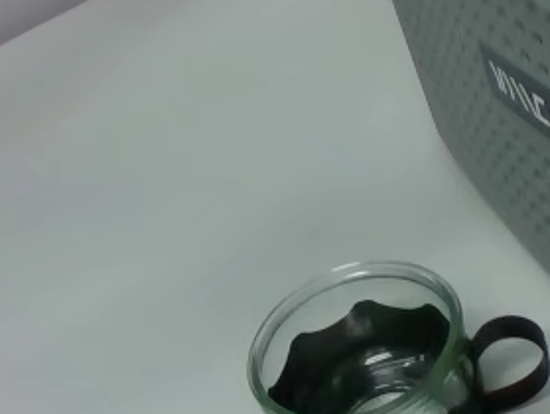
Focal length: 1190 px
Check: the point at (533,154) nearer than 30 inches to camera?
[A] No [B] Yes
B
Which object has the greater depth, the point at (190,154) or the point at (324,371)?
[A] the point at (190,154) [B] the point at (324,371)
A
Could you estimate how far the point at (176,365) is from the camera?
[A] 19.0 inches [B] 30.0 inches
A
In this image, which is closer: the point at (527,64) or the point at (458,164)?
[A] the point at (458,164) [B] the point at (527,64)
B
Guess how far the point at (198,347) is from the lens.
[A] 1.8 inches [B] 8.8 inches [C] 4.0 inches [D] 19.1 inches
D
